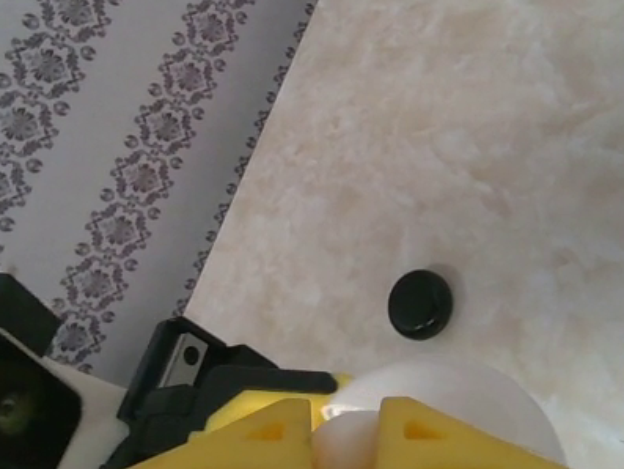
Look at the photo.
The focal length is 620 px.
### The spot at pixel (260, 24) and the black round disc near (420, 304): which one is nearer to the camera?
the black round disc near (420, 304)

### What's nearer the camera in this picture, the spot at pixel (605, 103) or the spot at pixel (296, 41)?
the spot at pixel (605, 103)

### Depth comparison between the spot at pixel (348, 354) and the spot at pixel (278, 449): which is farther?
the spot at pixel (348, 354)

